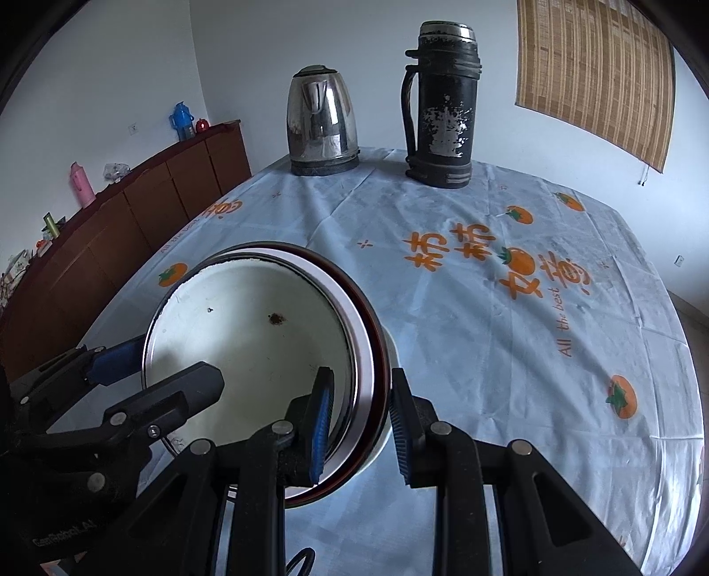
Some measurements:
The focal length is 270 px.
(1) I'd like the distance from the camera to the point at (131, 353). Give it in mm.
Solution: 111 millimetres
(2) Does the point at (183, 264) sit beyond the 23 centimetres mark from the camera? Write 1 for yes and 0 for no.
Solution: 1
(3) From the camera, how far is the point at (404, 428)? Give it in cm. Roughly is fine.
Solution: 8 centimetres
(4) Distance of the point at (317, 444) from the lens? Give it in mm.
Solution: 77 millimetres
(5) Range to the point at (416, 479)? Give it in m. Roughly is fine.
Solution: 0.07 metres
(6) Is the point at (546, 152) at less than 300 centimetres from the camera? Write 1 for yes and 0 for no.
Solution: 1
